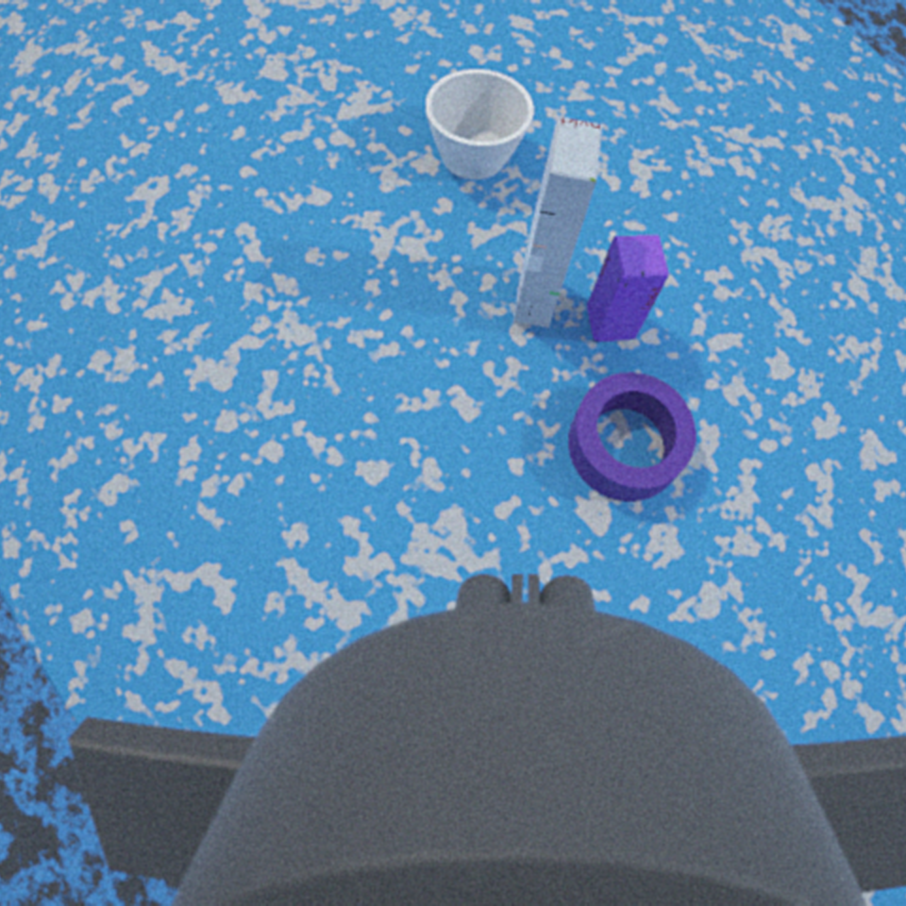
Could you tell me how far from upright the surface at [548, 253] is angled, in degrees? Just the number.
0

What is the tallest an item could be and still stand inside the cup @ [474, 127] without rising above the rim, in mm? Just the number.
31

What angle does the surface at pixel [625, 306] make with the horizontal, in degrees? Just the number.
90

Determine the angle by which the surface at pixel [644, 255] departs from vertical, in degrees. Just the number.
90

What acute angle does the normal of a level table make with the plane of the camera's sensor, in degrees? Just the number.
70

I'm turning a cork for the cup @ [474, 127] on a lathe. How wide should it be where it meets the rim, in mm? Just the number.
44

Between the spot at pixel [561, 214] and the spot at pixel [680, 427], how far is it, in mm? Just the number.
98

